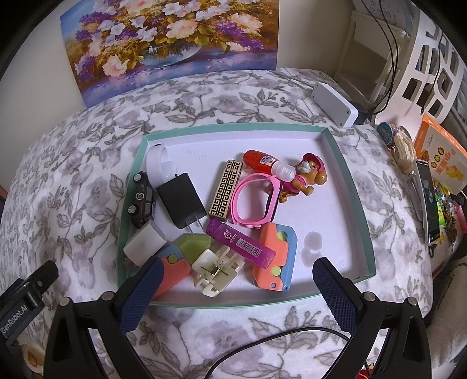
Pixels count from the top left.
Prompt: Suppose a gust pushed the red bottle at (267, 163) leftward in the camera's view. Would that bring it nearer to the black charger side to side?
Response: Yes.

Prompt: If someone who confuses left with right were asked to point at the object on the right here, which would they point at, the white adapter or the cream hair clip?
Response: The white adapter.

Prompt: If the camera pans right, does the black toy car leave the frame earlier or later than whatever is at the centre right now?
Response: Earlier.

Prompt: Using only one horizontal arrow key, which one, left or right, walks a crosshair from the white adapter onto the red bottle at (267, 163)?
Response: Right.

